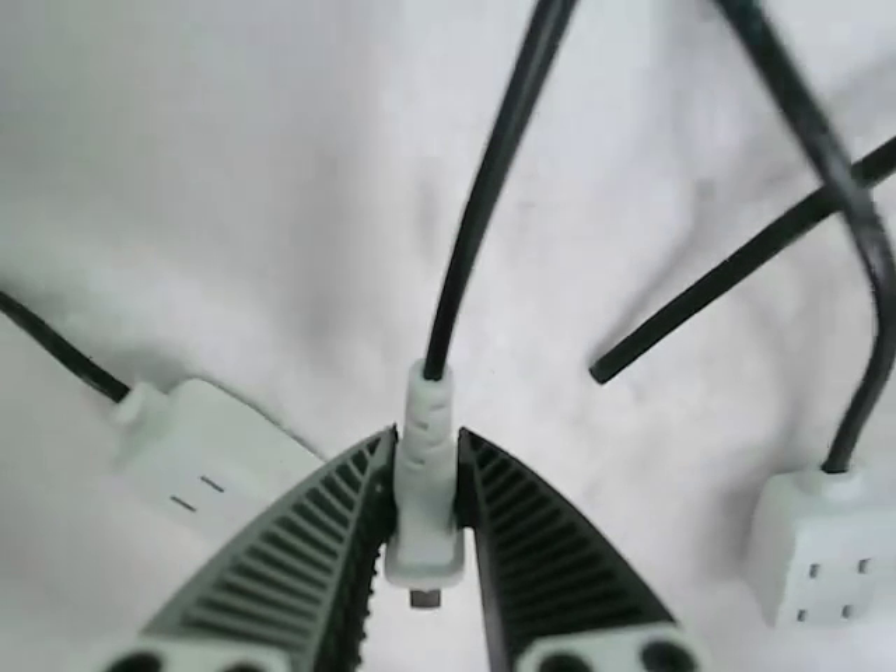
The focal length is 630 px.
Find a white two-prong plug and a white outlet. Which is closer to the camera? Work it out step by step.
White two-prong plug: pixel (423, 506), depth ≈ 11.5 cm
White outlet: pixel (203, 469), depth ≈ 15.5 cm
Compare the depths: 11.5 < 15.5
Closer: white two-prong plug
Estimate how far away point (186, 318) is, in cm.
14.9
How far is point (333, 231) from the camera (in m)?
0.135
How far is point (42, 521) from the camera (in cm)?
19.5
